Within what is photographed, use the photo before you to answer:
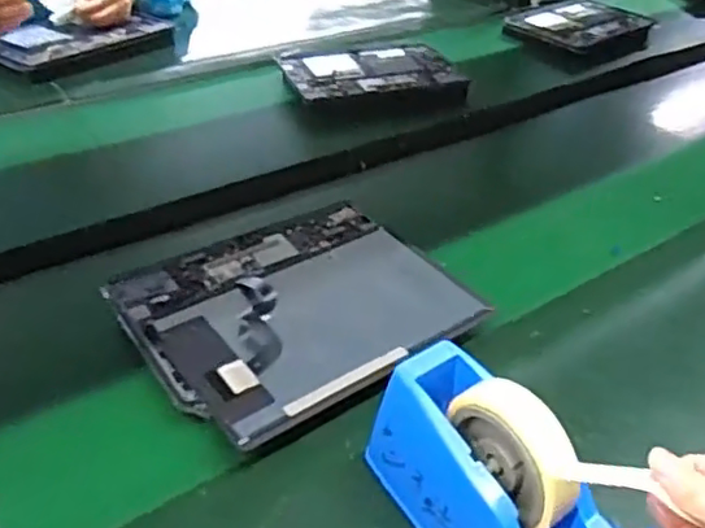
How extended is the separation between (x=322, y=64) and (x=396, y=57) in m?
0.12

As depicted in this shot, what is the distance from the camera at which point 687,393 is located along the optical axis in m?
0.64

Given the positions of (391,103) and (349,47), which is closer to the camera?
(391,103)

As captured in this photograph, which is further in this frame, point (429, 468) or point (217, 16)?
point (217, 16)

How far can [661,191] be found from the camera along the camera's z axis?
0.84 meters

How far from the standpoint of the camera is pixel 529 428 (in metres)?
0.44

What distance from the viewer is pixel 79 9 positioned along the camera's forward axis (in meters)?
1.09

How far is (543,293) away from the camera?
68.8cm

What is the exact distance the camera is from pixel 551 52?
136.0cm

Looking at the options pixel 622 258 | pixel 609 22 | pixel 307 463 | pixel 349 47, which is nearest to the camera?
pixel 307 463

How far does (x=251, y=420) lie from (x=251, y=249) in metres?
0.21

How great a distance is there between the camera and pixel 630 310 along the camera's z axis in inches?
27.14

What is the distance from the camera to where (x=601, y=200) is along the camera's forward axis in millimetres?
827

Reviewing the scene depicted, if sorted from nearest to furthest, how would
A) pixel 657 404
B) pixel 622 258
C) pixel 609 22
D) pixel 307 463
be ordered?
pixel 307 463 → pixel 657 404 → pixel 622 258 → pixel 609 22

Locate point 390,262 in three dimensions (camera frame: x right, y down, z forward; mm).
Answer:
(36, -3, 666)

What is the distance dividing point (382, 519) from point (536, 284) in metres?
0.28

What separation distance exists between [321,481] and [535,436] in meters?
0.17

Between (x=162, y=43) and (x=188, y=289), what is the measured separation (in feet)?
2.19

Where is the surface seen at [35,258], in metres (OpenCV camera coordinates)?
(-0.305, -0.008, 0.745)

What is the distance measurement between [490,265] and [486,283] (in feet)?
0.09

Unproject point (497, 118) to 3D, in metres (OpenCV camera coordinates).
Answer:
(0.205, -0.205, 1.000)

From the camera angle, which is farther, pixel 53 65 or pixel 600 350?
pixel 53 65

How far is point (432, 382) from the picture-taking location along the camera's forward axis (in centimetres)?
49.6
